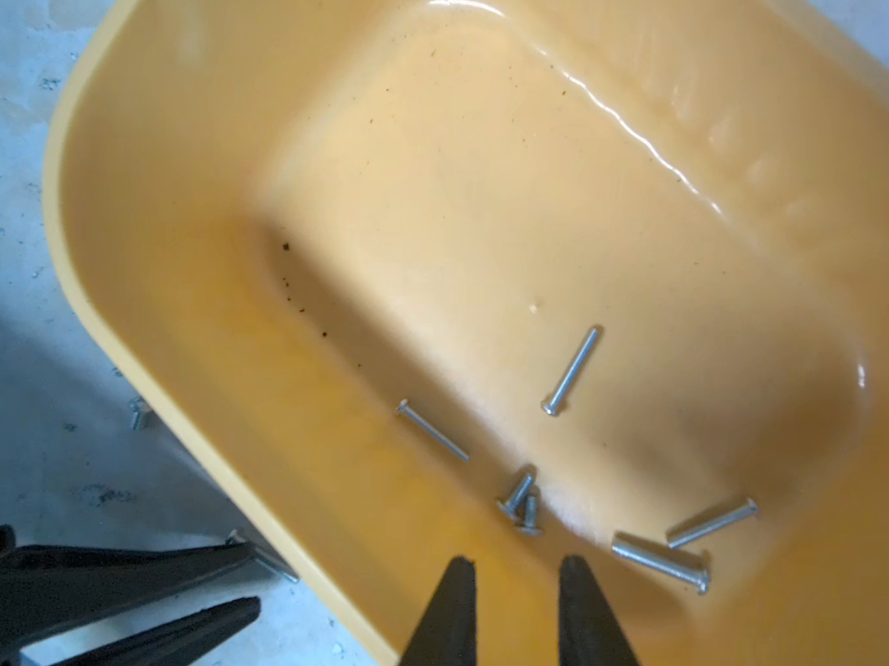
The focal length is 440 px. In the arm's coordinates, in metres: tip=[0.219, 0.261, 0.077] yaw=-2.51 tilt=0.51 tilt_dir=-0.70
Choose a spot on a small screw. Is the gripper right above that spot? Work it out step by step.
Small screw: pixel (526, 527)
Where the gripper would land: (517, 491)
Gap right in the picture: about 0.004 m
Gap up in the picture: about -0.012 m
Picture right, in the arm's axes = (cos(yaw), sin(yaw)) = (cos(-2.51), sin(-2.51)) = (-0.807, -0.590)
Picture up, in the arm's axes = (-sin(yaw), cos(yaw)) = (0.590, -0.807)
Move = gap right * picture right + gap up * picture up = 0.004 * (-0.807, -0.590) + (-0.012) * (0.590, -0.807) = (-0.010, 0.007) m
New position = tip + move = (0.219, 0.261) + (-0.010, 0.007) = (0.209, 0.268) m
Length of the move = sqrt((-0.010)^2 + 0.007^2) = 0.012 m
Lined up (within 0.02 m)? 0.012 < 0.02, so yes
